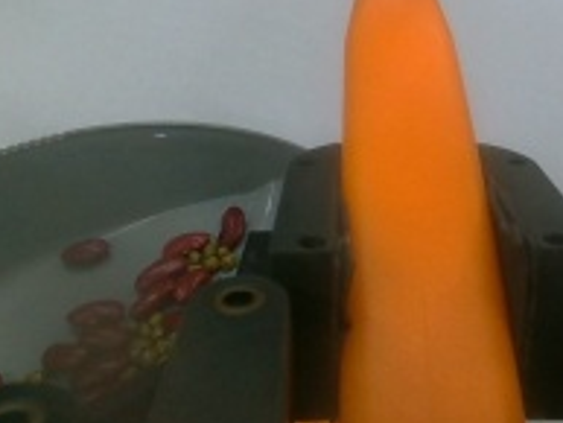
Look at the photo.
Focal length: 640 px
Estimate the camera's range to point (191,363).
About 6.3 centimetres.
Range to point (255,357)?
About 6.4 centimetres.
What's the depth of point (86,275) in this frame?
About 20.8 centimetres.
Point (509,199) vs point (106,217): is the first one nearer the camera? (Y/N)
Y.
